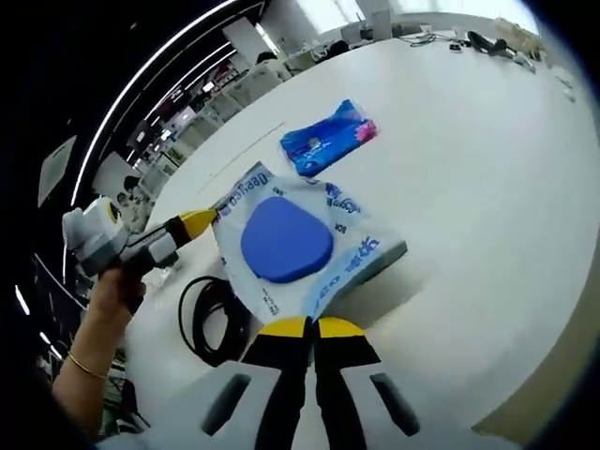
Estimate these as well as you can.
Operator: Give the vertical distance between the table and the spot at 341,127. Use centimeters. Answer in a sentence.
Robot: Relative to the table, the height of the spot at 341,127 is 1.6 centimeters.
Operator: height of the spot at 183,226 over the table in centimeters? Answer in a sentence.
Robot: Measured up from the table, the spot at 183,226 is at 8.2 centimeters.
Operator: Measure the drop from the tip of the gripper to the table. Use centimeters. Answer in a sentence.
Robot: The tool tip's height over the table is 2.9 centimeters.
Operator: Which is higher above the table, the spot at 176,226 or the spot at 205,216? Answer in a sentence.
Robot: The one that's higher is the spot at 176,226.
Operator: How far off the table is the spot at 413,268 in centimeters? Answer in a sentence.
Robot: Measured up from the table, the spot at 413,268 is at 0.0 centimeters.
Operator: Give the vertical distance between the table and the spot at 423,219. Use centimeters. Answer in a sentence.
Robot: The spot at 423,219 is 0.0 centimeters above the table.
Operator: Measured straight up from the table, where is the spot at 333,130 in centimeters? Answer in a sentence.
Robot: Measured up from the table, the spot at 333,130 is at 1.7 centimeters.
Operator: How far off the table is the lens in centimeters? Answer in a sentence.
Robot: The lens's height over the table is 15.5 centimeters.
